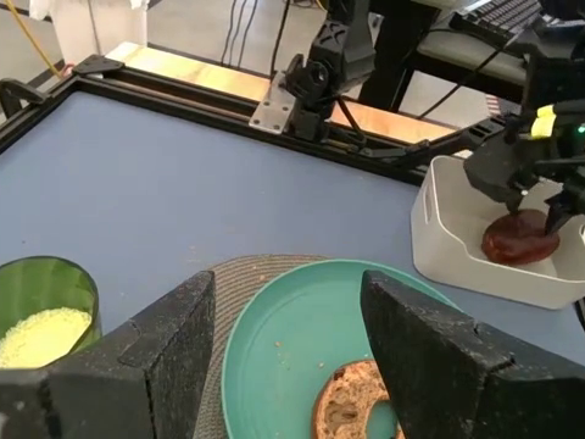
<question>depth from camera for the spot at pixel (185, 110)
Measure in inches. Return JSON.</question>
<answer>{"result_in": 23.0}</answer>
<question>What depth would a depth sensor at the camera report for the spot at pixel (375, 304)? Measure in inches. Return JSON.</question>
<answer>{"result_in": 3.9}</answer>
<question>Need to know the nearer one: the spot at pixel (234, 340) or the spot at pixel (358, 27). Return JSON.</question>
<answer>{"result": "spot at pixel (234, 340)"}</answer>
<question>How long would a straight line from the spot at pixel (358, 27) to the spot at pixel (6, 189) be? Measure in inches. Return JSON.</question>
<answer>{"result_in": 18.3}</answer>
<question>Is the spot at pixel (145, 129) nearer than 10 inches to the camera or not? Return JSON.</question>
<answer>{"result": false}</answer>
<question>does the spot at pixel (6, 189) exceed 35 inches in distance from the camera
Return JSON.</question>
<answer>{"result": false}</answer>
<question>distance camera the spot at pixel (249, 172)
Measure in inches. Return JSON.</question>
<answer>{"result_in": 21.0}</answer>
